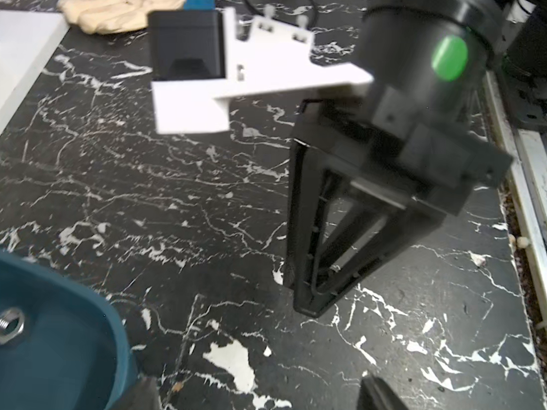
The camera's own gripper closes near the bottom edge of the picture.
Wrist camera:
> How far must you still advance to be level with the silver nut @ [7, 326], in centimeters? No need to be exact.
Around 12 centimeters forward.
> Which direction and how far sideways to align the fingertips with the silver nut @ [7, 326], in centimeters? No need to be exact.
It comes to 19 centimeters left.
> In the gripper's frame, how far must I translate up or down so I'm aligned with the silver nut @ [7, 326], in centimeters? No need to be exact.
It's 10 centimeters down.
